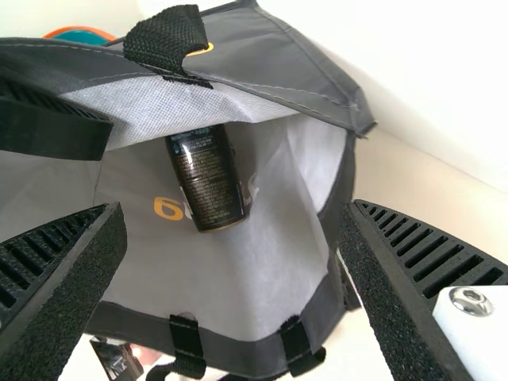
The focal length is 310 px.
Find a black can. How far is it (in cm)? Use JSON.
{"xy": [200, 152], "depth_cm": 31.8}
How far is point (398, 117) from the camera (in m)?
0.382
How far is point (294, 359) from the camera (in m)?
0.251
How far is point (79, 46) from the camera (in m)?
0.142
